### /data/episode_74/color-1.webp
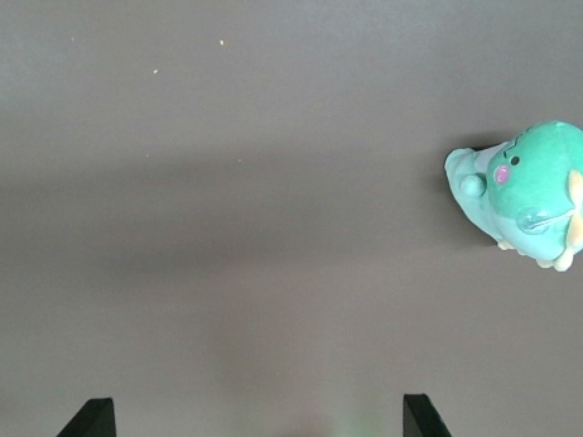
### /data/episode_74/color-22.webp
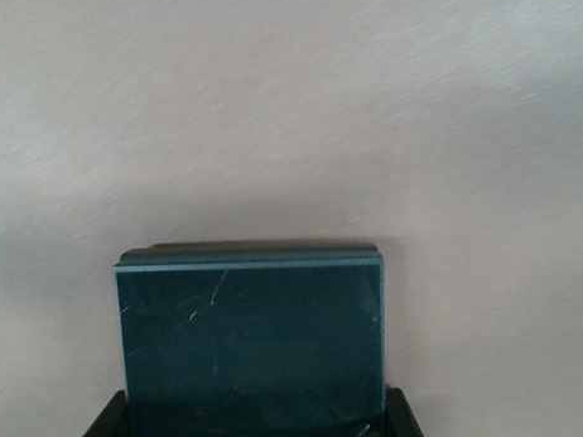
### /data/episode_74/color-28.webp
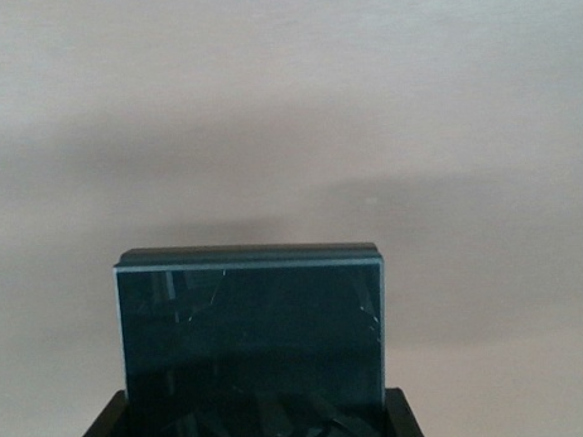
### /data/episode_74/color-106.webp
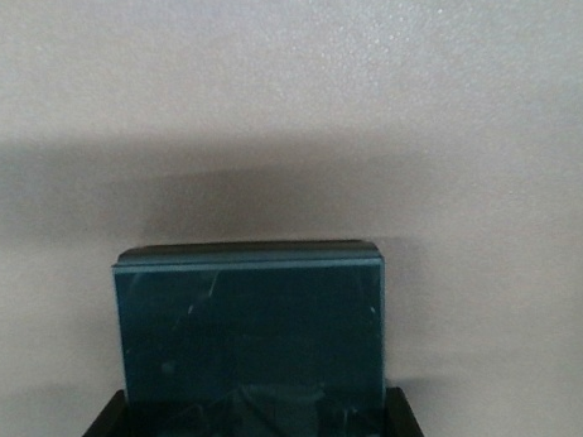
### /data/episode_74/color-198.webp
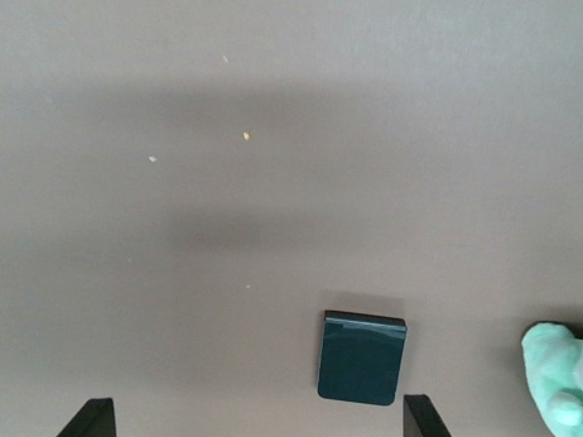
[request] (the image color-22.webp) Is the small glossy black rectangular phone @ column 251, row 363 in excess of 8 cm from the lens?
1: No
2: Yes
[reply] 2: Yes
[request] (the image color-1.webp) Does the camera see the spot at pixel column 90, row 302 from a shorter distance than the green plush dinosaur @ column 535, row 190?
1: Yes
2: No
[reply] 2: No
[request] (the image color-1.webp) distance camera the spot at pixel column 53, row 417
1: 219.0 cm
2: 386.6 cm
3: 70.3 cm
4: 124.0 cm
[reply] 3: 70.3 cm
